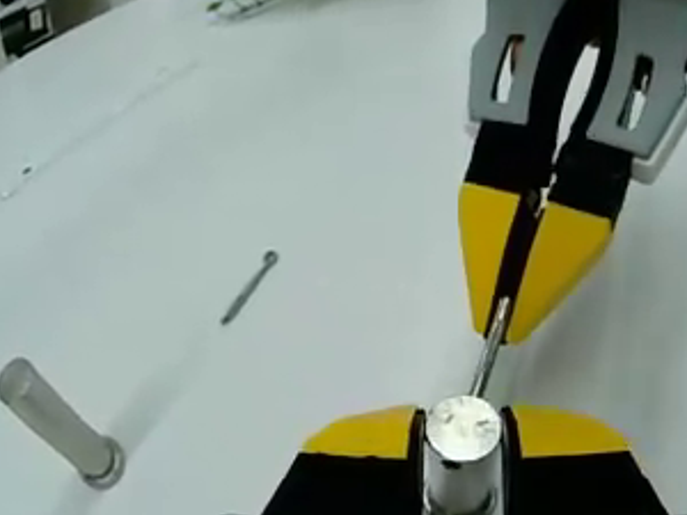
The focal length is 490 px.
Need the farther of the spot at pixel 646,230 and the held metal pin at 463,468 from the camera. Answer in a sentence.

Of the spot at pixel 646,230 and the held metal pin at 463,468, the more distant from the viewpoint is the spot at pixel 646,230.

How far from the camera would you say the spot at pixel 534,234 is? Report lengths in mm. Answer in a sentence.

The range from the camera to the spot at pixel 534,234 is 142 mm.

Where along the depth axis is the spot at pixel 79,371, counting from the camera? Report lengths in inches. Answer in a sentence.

The spot at pixel 79,371 lies at roughly 8.8 in from the camera.

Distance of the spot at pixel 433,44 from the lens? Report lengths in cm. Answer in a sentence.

Measured from the camera, the spot at pixel 433,44 is 49.7 cm away.

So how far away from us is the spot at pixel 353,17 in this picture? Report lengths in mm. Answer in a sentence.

In camera coordinates, the spot at pixel 353,17 has a depth of 609 mm.

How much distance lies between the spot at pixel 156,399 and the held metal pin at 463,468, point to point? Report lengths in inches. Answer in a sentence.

In the real scene, the spot at pixel 156,399 and the held metal pin at 463,468 are separated by 5.9 in, point to point.

